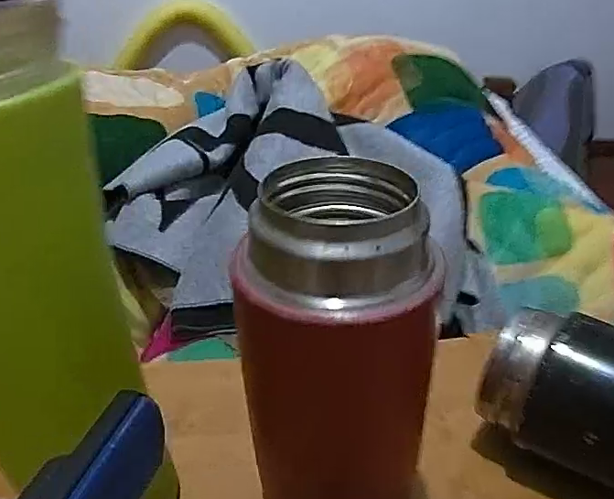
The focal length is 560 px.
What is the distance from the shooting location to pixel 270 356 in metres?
0.149

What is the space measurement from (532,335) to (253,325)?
114 mm

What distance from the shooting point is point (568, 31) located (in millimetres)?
1675

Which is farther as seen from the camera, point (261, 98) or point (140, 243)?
point (261, 98)

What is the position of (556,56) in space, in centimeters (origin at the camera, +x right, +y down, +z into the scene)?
(84.6, -67.3, 172.5)

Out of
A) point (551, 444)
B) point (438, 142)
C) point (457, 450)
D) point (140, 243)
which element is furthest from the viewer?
point (438, 142)

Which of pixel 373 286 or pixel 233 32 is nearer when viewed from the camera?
pixel 373 286

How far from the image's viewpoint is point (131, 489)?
0.099 m

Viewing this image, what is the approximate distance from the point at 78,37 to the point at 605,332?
1.693m

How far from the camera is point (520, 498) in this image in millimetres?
200

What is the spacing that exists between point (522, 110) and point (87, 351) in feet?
5.766

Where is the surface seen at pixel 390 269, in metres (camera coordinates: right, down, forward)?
(0.021, 0.005, 0.139)

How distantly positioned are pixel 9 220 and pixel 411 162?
0.415m

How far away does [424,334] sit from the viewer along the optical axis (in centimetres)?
15.0

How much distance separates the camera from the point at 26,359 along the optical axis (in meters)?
0.137

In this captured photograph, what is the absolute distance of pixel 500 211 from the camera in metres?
0.550

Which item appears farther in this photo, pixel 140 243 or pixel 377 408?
pixel 140 243

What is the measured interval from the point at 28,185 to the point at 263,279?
64 mm

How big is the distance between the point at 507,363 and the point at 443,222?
258mm

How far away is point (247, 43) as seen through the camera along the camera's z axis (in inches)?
62.97

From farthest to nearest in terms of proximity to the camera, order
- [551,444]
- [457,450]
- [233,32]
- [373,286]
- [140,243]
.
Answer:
[233,32], [140,243], [457,450], [551,444], [373,286]

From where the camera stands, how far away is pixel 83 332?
14.7 cm

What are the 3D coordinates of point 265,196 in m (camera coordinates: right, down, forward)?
(-0.011, -0.014, 0.147)
